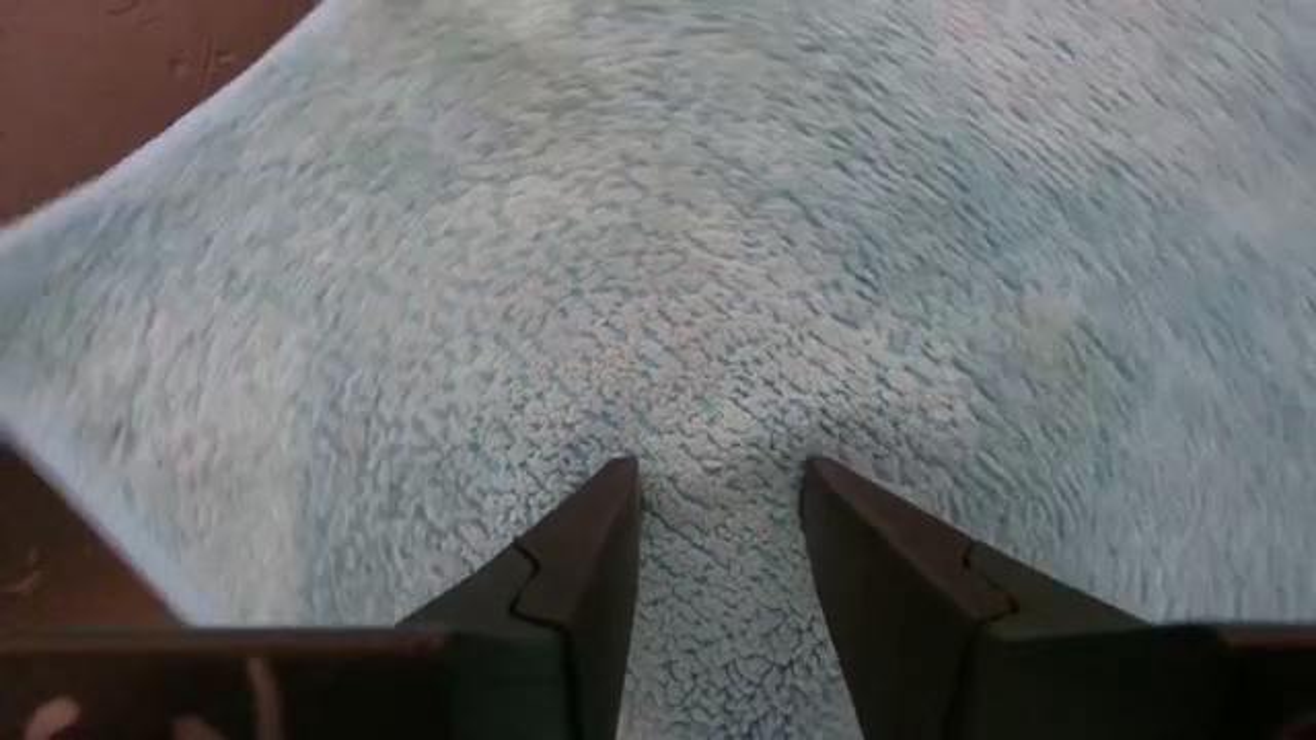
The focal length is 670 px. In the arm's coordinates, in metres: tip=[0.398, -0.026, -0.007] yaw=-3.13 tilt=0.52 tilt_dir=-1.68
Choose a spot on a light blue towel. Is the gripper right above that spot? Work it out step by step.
Light blue towel: pixel (720, 237)
Going straight down, the gripper lands at: (725, 493)
Offset right in the picture ≈ 0.001 m
Offset up in the picture ≈ 0.044 m
Picture right, in the arm's axes = (cos(yaw), sin(yaw)) = (cos(-3.13), sin(-3.13)) = (-1.000, -0.012)
Picture up, in the arm's axes = (-sin(yaw), cos(yaw)) = (0.012, -1.000)
Move = offset right × picture right + offset up × picture up = 0.001 × (-1.000, -0.012) + 0.044 × (0.012, -1.000) = (0.000, -0.044) m
New position = tip + move = (0.398, -0.026) + (0.000, -0.044) = (0.398, -0.070) m
Length of the move = √(0.000² + (-0.044)²) = 0.044 m
Lined up (within 0.02 m)? 0.044 ≥ 0.02, so no
